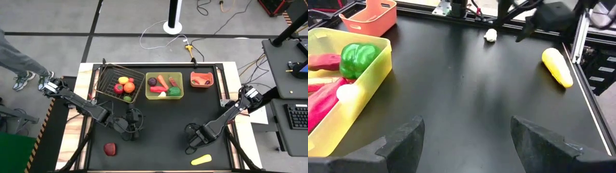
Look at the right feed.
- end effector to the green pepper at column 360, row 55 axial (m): 0.218
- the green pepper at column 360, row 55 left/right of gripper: left
